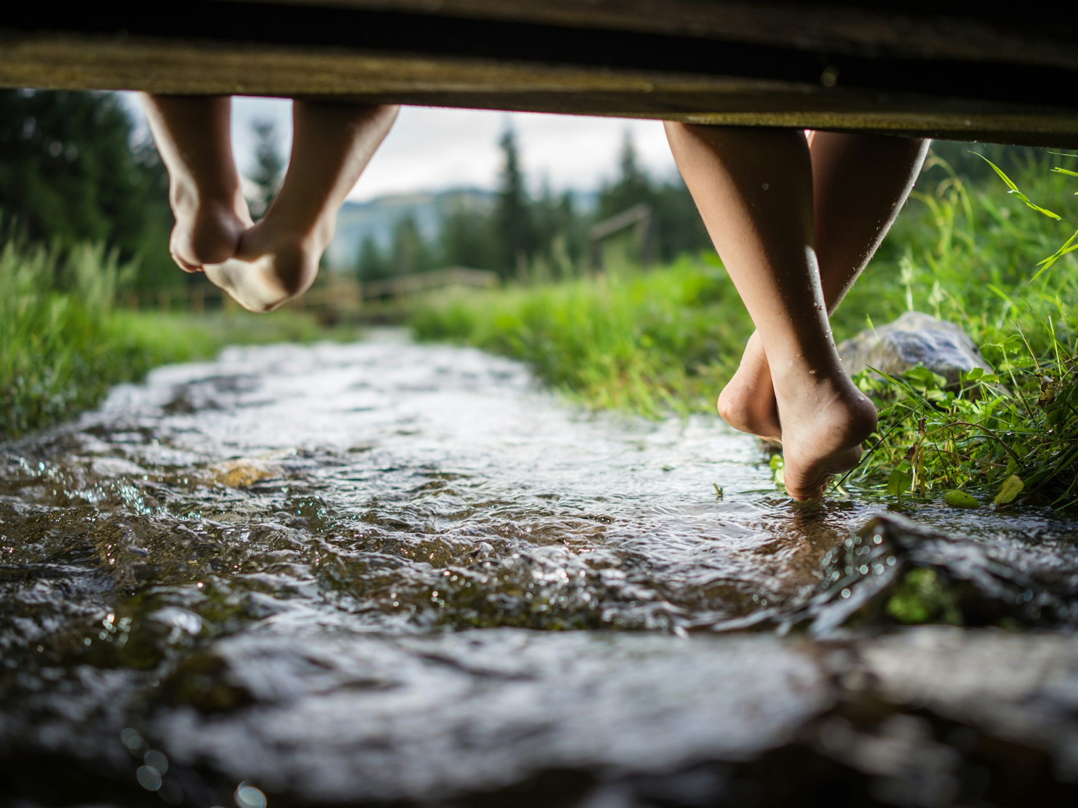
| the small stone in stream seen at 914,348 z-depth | 139cm. |
